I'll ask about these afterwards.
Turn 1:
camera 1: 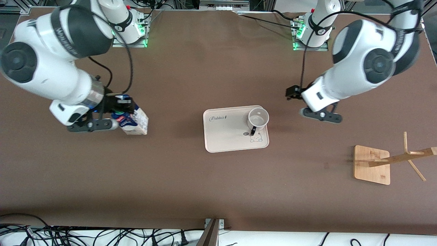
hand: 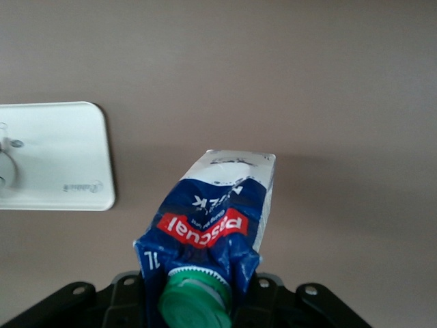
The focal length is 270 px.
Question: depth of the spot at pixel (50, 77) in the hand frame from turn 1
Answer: Roughly 49.8 centimeters

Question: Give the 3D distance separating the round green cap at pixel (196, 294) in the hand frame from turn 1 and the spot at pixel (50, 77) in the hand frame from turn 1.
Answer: Roughly 55.0 centimeters

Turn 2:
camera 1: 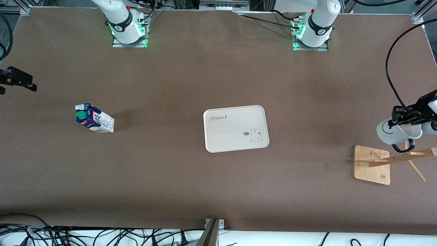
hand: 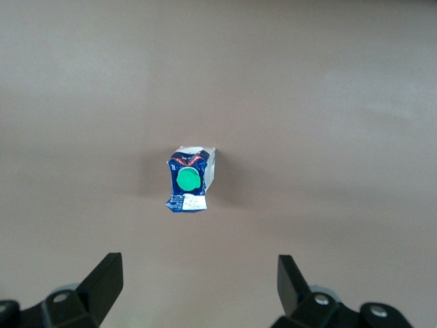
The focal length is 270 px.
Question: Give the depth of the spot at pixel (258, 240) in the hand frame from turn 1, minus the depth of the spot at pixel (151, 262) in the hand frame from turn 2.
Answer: -48.2 centimeters

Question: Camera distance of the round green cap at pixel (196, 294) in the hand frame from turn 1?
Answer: Roughly 10.3 centimeters

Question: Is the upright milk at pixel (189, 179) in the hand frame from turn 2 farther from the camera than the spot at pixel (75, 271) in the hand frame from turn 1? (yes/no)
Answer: No

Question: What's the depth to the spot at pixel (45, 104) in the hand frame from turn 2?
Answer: Roughly 55.1 centimeters

